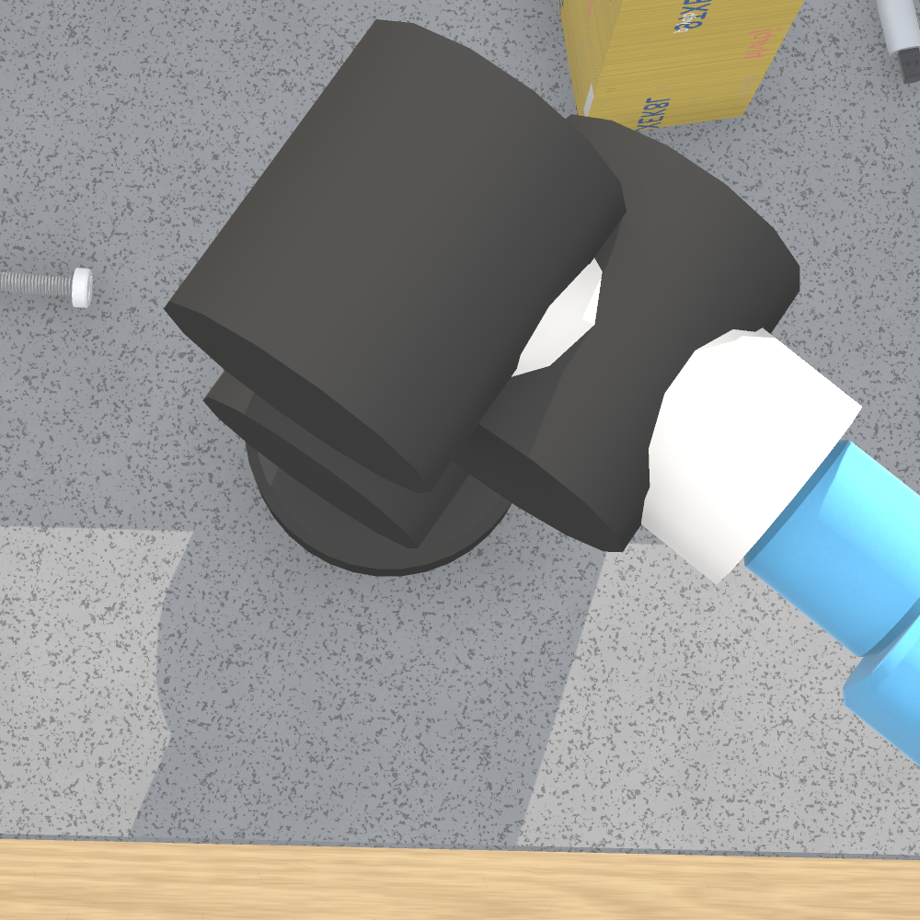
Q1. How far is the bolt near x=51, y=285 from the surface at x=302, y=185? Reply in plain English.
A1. Just about 12.7 inches.

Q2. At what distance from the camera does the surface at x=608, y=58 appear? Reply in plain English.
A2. Its depth is about 29.1 inches.

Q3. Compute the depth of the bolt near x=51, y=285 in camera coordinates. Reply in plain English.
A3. Estimated at 31.6 inches.

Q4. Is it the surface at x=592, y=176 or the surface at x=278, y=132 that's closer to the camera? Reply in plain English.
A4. the surface at x=592, y=176

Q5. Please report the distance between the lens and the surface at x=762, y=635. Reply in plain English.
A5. 31.6 inches or so.

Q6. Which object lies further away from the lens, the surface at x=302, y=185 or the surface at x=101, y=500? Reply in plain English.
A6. I think the surface at x=101, y=500.

